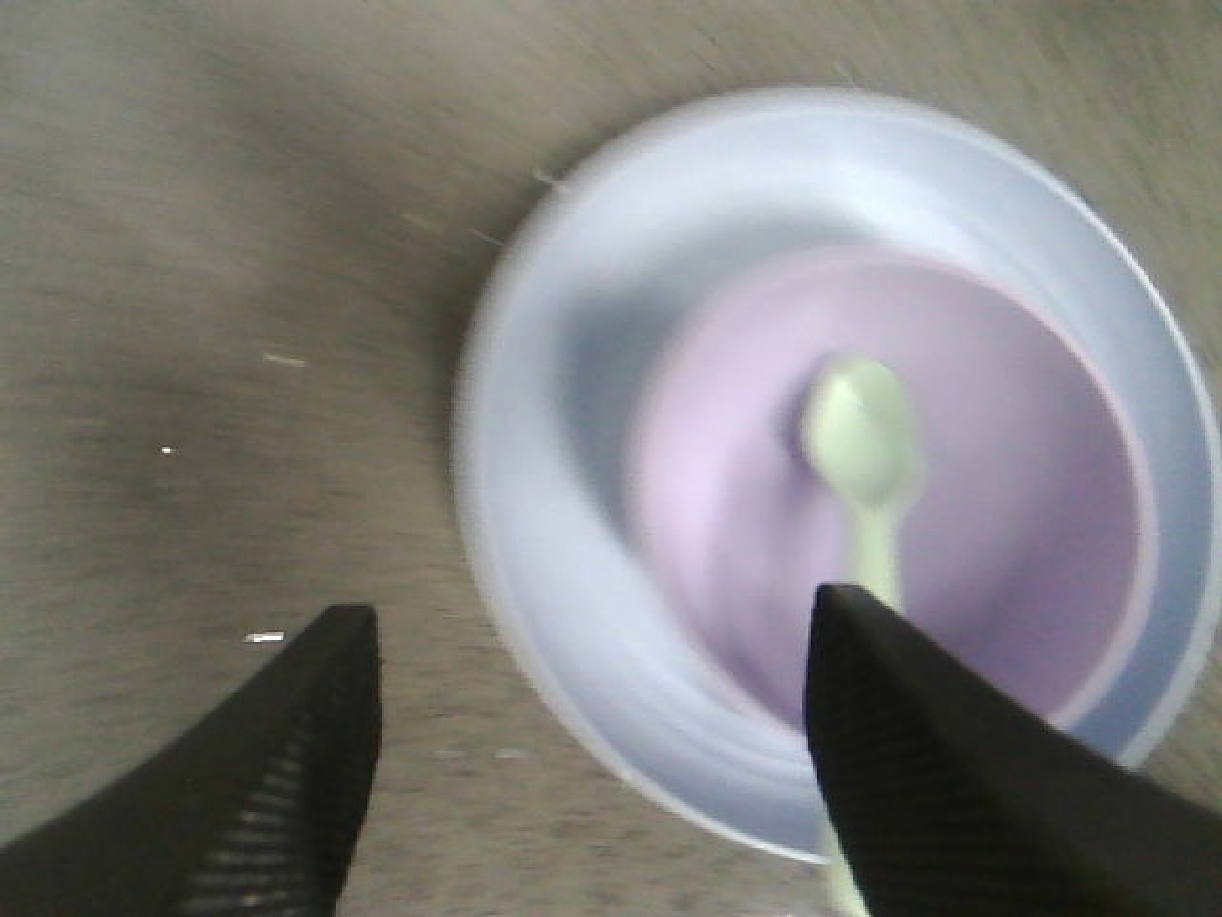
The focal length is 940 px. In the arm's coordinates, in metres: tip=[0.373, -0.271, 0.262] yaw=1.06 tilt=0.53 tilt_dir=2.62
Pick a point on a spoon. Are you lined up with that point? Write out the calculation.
Spoon: pixel (860, 428)
Going straight down, the gripper lands at: (575, 596)
Offset right in the image: about 0.088 m
Offset up in the image: about 0.053 m
Image right, in the arm's axes = (cos(yaw), sin(yaw)) = (cos(1.06), sin(1.06)) = (0.489, 0.872)
Image up, in the arm's axes = (-sin(yaw), cos(yaw)) = (-0.872, 0.489)
Move = offset right * image right + offset up * image up = 0.088 * (0.489, 0.872) + 0.053 * (-0.872, 0.489) = (-0.003, 0.103) m
Goal = tip + move = (0.373, -0.271) + (-0.003, 0.103) = (0.370, -0.168) m
Distance to move = sqrt((-0.003)^2 + 0.103^2) = 0.103 m
Lined up (within 0.02 m)? 0.103 >= 0.02, so no
